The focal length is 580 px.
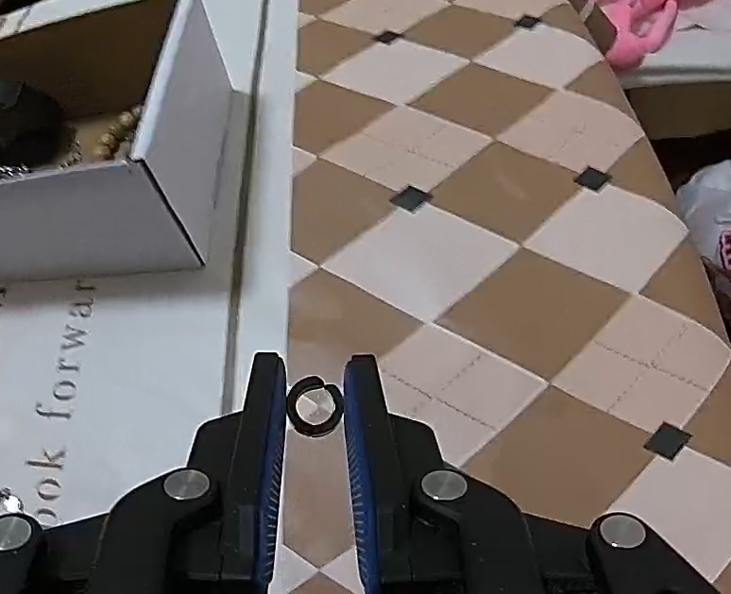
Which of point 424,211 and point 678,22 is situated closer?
point 424,211

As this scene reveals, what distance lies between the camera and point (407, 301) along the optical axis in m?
0.229

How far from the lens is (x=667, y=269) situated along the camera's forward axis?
0.722 feet

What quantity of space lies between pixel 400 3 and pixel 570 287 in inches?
8.47

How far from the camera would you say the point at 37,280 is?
25.4 cm

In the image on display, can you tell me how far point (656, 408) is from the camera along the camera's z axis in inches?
7.64

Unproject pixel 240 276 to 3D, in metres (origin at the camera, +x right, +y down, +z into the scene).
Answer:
(-0.053, -0.008, 0.244)

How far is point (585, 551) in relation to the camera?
0.073 meters

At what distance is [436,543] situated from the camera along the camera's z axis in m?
0.078

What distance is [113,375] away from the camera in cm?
22.6

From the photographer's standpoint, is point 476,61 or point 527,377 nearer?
point 527,377

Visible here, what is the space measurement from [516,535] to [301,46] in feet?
1.008

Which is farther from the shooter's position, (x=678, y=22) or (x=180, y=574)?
(x=678, y=22)

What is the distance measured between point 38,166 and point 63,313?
11.1 centimetres

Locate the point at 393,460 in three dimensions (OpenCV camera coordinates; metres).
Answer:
(0.005, 0.026, 0.090)

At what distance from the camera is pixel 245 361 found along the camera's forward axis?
22.4 cm

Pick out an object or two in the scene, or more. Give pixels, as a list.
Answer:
- small dark ring (315, 405)
- small silver glint (2, 500)

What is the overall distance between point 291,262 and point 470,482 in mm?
172
